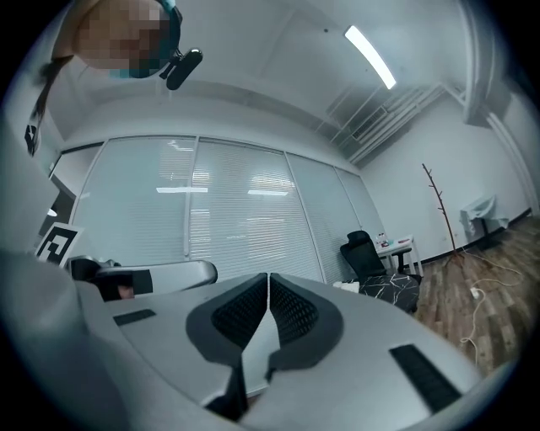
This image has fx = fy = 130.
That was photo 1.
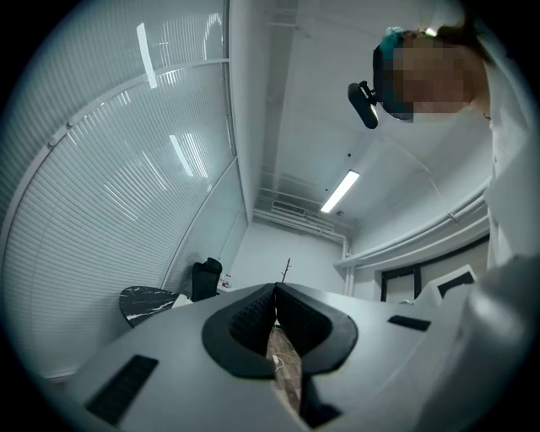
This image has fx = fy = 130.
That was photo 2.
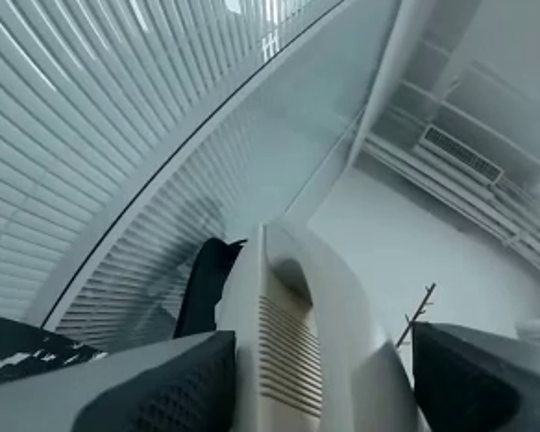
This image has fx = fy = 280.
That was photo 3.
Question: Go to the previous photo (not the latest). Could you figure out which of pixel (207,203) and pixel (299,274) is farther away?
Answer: pixel (299,274)

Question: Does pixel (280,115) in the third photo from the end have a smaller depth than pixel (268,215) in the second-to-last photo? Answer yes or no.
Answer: yes

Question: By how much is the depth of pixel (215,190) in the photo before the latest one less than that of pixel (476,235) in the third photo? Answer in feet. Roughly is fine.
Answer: 4

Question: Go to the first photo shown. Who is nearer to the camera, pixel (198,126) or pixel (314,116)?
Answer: pixel (198,126)

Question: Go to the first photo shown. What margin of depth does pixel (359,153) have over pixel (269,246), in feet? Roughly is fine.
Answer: 4

